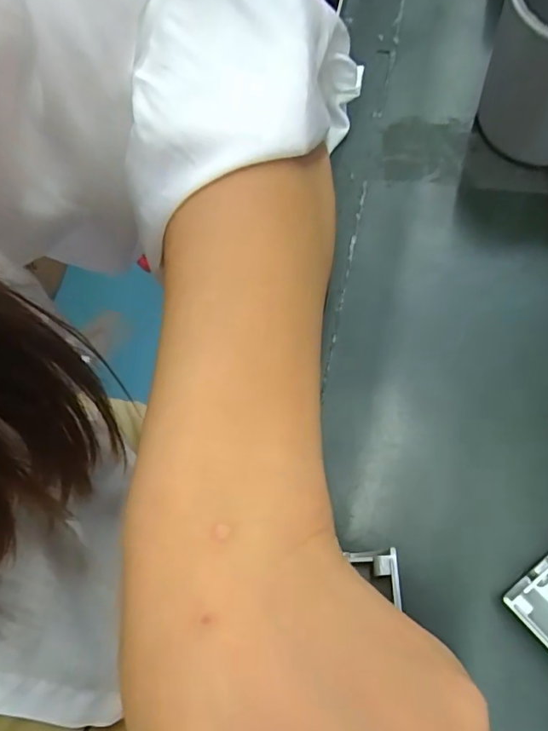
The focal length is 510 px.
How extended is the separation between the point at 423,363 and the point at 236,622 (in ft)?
0.516

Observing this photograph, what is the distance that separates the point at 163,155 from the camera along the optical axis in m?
0.160

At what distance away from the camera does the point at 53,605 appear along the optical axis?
270 millimetres

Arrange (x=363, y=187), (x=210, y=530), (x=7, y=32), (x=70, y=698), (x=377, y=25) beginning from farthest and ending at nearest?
(x=70, y=698) > (x=377, y=25) > (x=363, y=187) > (x=7, y=32) > (x=210, y=530)

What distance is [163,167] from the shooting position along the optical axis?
0.161 meters

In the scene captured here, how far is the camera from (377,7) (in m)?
0.254

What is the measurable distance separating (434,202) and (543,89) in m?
0.051

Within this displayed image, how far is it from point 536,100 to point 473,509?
18.2cm

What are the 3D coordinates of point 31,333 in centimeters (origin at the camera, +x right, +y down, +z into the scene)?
(-8.2, -1.0, 18.2)

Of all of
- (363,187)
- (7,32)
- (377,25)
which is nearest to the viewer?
(7,32)

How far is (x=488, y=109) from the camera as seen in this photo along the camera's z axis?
0.212 meters

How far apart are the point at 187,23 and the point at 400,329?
0.127 metres

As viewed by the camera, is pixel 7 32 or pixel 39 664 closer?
pixel 7 32

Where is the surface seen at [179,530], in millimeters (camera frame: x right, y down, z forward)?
(-21, 37, 111)

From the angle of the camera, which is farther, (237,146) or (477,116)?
(477,116)

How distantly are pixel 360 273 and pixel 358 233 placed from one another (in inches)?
0.74

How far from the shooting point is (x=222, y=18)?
0.162 m

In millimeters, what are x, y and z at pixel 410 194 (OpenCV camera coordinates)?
(57, -69, 212)

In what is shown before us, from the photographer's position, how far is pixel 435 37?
0.248m

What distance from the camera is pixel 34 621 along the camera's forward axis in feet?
0.858

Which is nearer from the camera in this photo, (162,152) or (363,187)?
(162,152)

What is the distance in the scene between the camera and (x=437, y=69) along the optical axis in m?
0.239

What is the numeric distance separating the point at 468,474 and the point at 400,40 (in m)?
0.210
